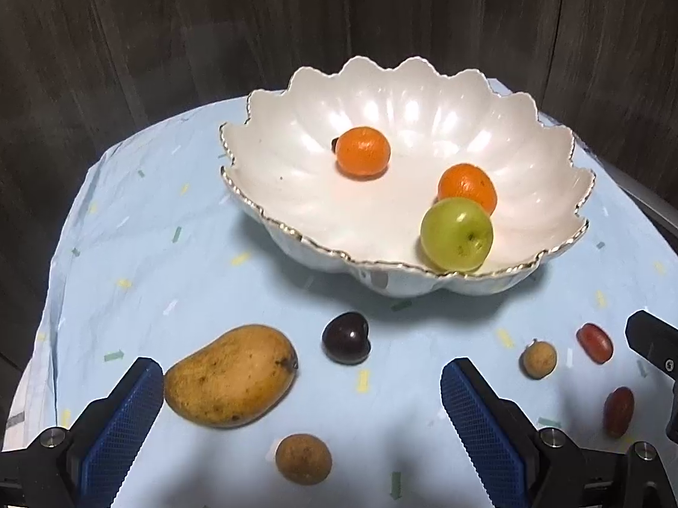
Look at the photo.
Query: Where would you grab the mango at (232, 375), its left or right side, to pull it out toward the nearest side edge of the image?
Result: left
Query: If each object's y is its pixel distance from the top edge of the image, which is nearer zero, the mango at (232, 375) or the small brown fruit at (304, 458)?
Result: the mango
Query: If the arm's fingers were set just wide enough for the mango at (232, 375), would they be too wide for the small brown fruit at (304, 458)?
Result: yes
Query: At the same range, which of the small brown fruit at (304, 458) or the mango at (232, 375) would return fewer points to a depth camera?
Result: the small brown fruit
Query: From the camera's view, would pushing the mango at (232, 375) on its left side make it slide toward the dark plum at (346, 336)?
Result: yes
